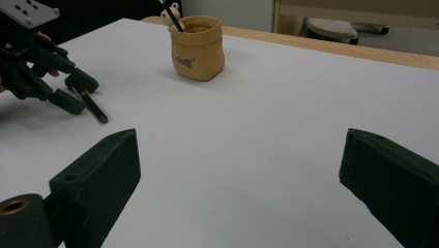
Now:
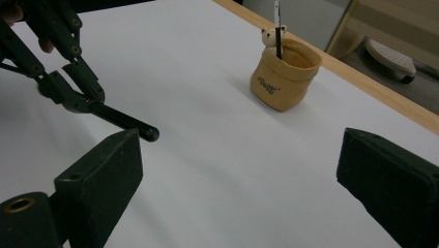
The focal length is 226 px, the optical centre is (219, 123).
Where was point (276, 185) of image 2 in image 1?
[209, 136]
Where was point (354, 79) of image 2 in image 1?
[277, 40]
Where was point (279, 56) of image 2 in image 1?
[181, 30]
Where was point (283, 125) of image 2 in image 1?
[210, 90]
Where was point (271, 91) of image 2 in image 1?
[189, 64]
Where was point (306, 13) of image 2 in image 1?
[242, 14]
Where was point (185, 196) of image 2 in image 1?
hidden
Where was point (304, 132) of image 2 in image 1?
[231, 90]
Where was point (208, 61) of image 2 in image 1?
[136, 64]
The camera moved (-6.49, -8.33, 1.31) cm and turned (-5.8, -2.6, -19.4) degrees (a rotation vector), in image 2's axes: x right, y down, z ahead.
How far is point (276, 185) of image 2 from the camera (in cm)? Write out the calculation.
In image 1: (209, 136)
Lens distortion: small
Corrected for the turn = (209, 136) rotated by (5.8, 2.6, 19.4) degrees = (219, 111)
Disparity in y = 111 − 185 = -74 px
Pixels from centre = 111 − 123 = -12 px
Depth = (focal length × move down − pixels from centre × move ahead) ÷ disparity = (226 × (-8.33) − (-12) × 1.31) ÷ (-74) = (-1882.58 − (-15.72)) ÷ (-74) = -1866.86 ÷ (-74) = 25.2 cm
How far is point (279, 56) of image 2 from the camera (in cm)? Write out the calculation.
In image 1: (181, 30)
Lens distortion: small
Corrected for the turn = (181, 30) rotated by (5.8, 2.6, 19.4) degrees = (228, -3)
Disparity in y = -3 − 56 = -59 px
Pixels from centre = -3 − 123 = -126 px
Depth = (focal length × move down − pixels from centre × move ahead) ÷ disparity = (226 × (-8.33) − (-126) × 1.31) ÷ (-59) = (-1882.58 − (-165.06)) ÷ (-59) = -1717.52 ÷ (-59) = 29.1 cm
